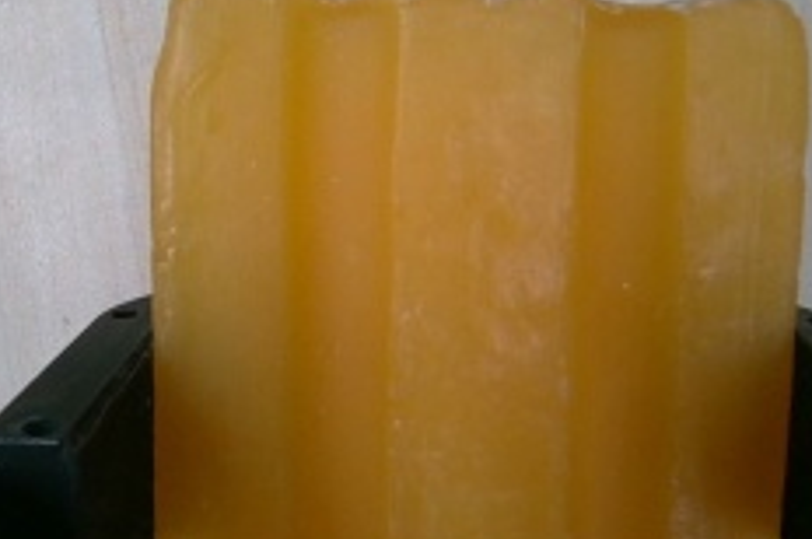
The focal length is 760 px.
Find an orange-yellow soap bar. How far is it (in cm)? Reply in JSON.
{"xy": [477, 295], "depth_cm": 7.2}
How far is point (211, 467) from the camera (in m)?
0.075
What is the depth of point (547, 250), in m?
0.072
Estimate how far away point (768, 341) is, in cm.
7.6
